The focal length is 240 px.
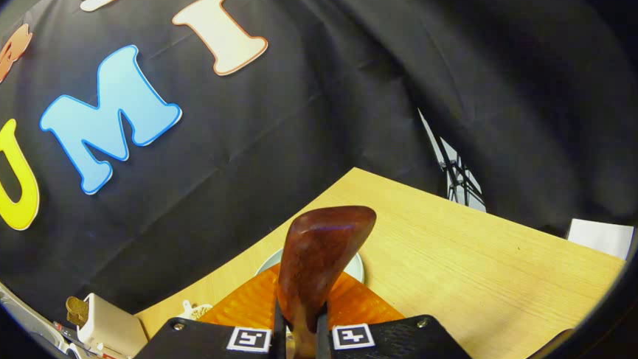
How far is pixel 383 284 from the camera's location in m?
0.28

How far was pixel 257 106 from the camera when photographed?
53.4 centimetres

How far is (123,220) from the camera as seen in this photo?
1.435 feet

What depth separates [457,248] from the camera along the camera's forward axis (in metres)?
0.27

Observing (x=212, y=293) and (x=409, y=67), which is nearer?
(x=212, y=293)

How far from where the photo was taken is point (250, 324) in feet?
0.25

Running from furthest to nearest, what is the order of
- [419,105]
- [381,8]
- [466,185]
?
1. [466,185]
2. [419,105]
3. [381,8]

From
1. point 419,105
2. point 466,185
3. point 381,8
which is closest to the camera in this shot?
point 381,8

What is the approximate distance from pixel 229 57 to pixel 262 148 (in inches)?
11.06

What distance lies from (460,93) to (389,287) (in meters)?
0.51

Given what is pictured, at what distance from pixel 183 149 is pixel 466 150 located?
0.72m

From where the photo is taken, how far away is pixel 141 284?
0.47 meters

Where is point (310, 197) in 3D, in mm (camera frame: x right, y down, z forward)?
(-21, 56, 630)

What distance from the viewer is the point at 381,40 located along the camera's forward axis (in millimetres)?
489

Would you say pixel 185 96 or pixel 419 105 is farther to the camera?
pixel 419 105

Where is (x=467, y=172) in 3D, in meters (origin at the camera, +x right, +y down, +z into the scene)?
(0.545, -0.021, 0.744)

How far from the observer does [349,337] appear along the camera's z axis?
0.215ft

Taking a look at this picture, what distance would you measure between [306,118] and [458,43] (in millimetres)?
452

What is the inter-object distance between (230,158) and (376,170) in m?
0.40

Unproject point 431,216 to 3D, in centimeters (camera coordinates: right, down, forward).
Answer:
(17.5, 6.6, 33.2)

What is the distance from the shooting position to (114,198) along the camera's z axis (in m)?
0.42

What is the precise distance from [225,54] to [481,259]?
0.68 m

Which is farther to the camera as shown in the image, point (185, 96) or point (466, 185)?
point (466, 185)
